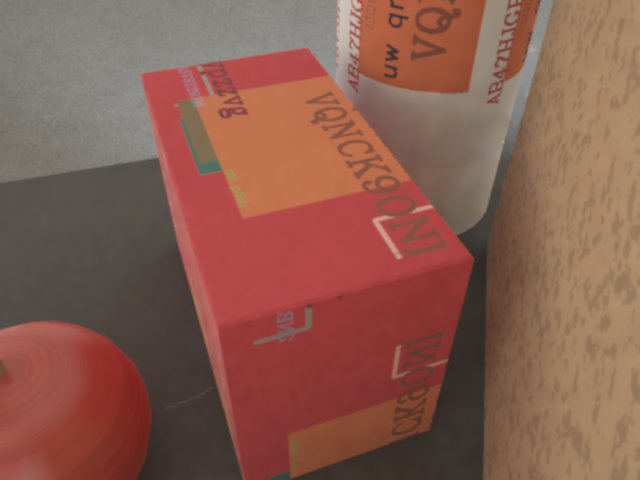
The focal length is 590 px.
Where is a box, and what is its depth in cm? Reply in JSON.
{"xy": [304, 261], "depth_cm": 13.8}
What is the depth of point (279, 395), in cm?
15.0
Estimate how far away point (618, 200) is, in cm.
9.9
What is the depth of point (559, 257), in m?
0.13
